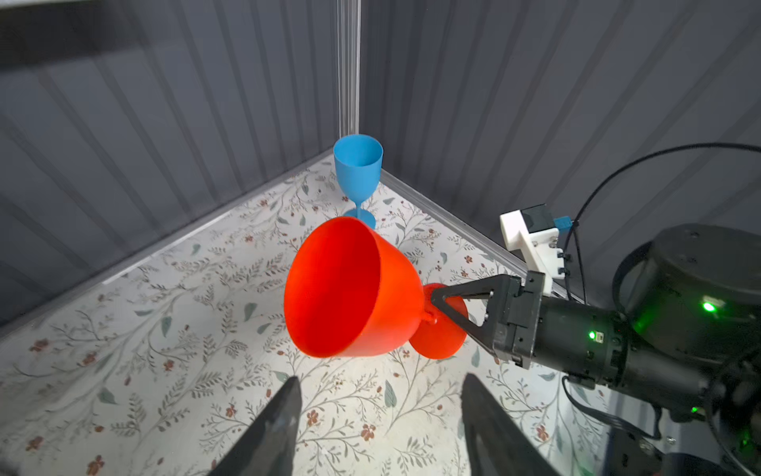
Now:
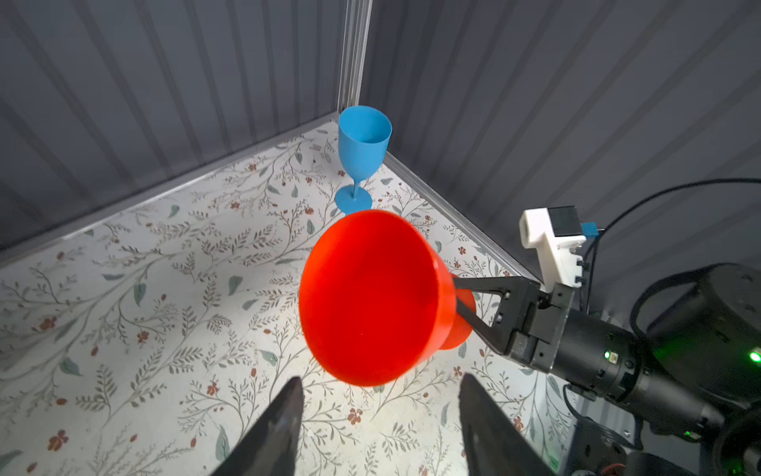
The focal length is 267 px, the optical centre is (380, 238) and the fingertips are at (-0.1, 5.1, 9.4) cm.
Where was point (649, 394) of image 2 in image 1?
[641, 371]
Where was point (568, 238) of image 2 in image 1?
[542, 233]
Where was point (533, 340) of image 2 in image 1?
[513, 328]
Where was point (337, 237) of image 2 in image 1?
[311, 249]
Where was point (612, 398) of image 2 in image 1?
[610, 382]
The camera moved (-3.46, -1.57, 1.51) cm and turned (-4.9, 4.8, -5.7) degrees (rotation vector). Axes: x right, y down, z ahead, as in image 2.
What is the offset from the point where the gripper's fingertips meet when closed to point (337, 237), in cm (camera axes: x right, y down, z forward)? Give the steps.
In image 1: (311, 249)
Lens distortion: small
With the camera's turn undone = (311, 249) rotated by (4.9, -4.8, 5.7) degrees = (287, 218)
Disparity in x = 287 - 337 = -50 px
Pixels from centre = 287 - 380 = -93 px
Depth = (focal length * move right - pixels from centre * move ahead) / disparity = (267 * (-3.46) - (-93) * 1.51) / (-50) = (-923.82 - (-140.43)) / (-50) = -783.39 / (-50) = 15.7 cm
Right of the camera = (x - centre x) * depth / focal length = (337 - 380) * 15.7 / 267 = -2.5 cm
Down from the camera = (y - centre y) * depth / focal length = (237 - 238) * 15.7 / 267 = -0.1 cm
Offset = (right, down, depth) - fingertips = (-2.5, -0.1, 15.7) - (-0.1, 5.1, 9.4) = (-2.4, -5.2, 6.3) cm
Between the fingers? no
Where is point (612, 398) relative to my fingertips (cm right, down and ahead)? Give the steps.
In image 1: (610, 382)
Lens distortion: small
With the camera's turn undone = (610, 382) rotated by (4.9, -4.8, 5.7) degrees = (553, 365)
Disparity in x = 553 - 612 = -59 px
Pixels from centre = 553 - 380 = 173 px
Depth = (focal length * move right - pixels from centre * move ahead) / disparity = (267 * (-3.46) - 173 * 1.51) / (-59) = (-923.82 - 261.23) / (-59) = -1185.05 / (-59) = 20.1 cm
Right of the camera: about 17.5 cm
Down from the camera: about 11.3 cm
Offset = (right, down, depth) - fingertips = (17.5, 11.3, 20.1) - (-0.1, 5.1, 9.4) = (17.6, 6.2, 10.7) cm
Between the fingers? no
